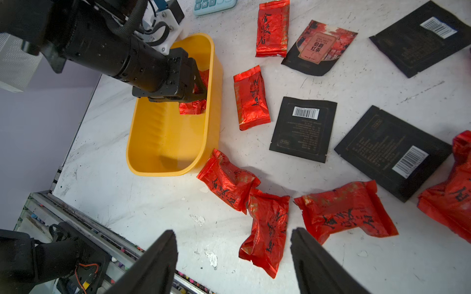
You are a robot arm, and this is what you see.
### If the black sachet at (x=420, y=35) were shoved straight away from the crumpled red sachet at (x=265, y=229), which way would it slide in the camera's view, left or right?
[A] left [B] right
[B] right

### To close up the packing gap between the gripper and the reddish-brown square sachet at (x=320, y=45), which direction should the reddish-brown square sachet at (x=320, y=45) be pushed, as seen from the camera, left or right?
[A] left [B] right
[A] left

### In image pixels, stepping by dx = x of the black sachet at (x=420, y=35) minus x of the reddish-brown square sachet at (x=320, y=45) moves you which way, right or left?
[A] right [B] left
[A] right

